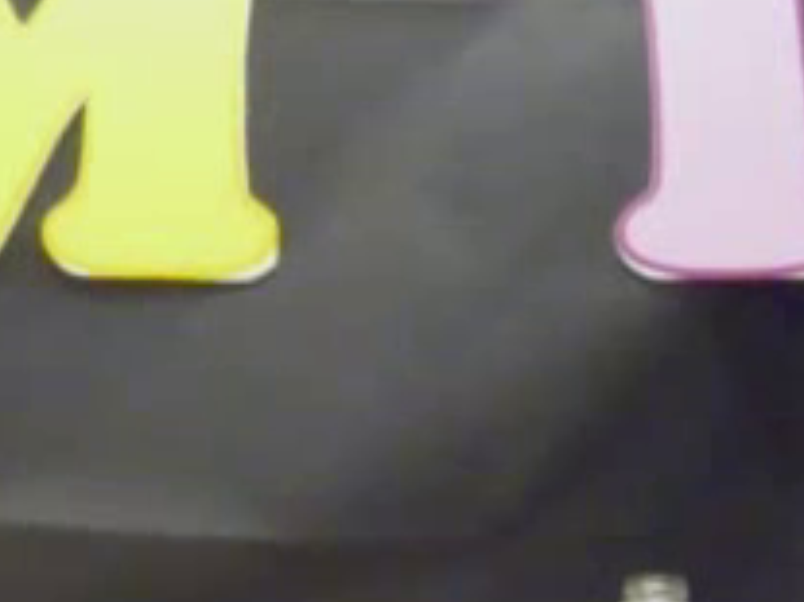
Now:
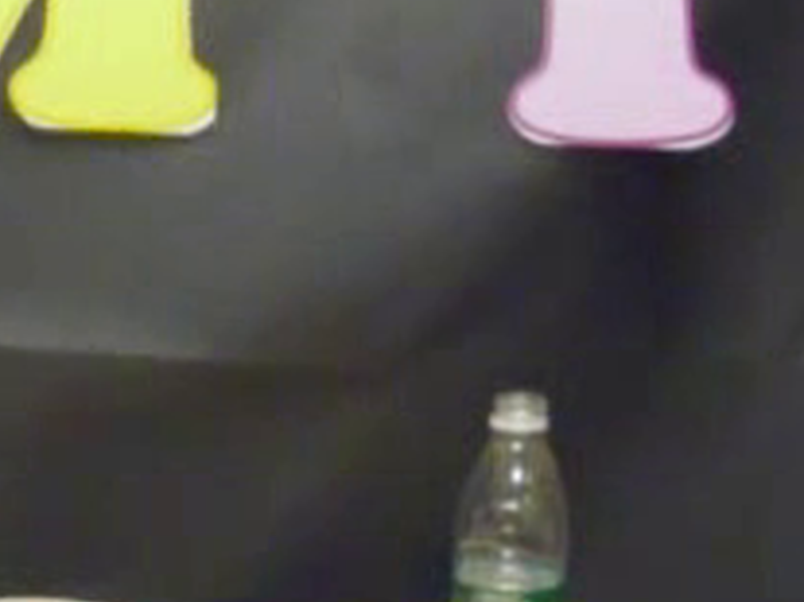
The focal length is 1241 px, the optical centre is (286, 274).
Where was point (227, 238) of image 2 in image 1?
[294, 398]
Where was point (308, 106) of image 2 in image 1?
[384, 243]
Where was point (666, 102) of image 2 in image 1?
[793, 224]
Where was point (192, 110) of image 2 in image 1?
[250, 251]
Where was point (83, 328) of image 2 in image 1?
[132, 500]
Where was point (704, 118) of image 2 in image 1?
out of view
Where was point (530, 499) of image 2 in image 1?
out of view
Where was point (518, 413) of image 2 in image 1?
out of view
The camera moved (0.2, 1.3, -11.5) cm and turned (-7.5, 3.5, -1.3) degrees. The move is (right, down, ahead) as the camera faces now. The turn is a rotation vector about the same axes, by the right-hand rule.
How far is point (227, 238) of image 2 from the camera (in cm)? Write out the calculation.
Same point in image 1: (294, 398)
Lens distortion: too large to triangulate
Depth ~ 84.8 cm
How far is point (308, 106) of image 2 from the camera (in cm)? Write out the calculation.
Same point in image 1: (384, 243)
Lens distortion: too large to triangulate
Depth ~ 84.4 cm
